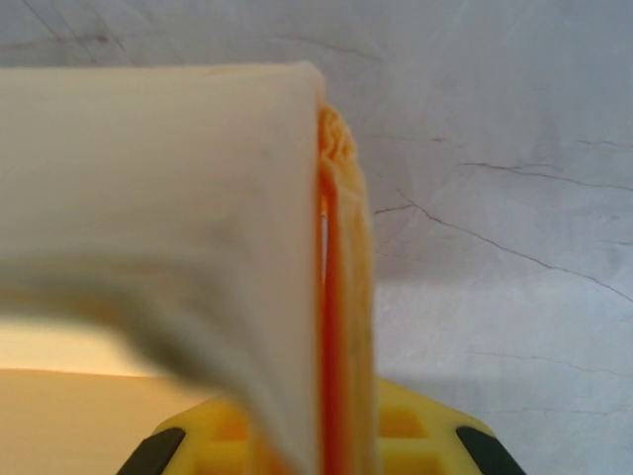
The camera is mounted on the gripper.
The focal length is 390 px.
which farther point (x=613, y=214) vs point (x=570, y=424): point (x=570, y=424)
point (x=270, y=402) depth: 7.2 centimetres
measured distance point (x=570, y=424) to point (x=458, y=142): 11.3 centimetres
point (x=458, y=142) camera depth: 9.4 centimetres
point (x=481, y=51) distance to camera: 8.6 centimetres
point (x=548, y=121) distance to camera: 9.2 centimetres
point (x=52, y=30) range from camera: 8.4 centimetres
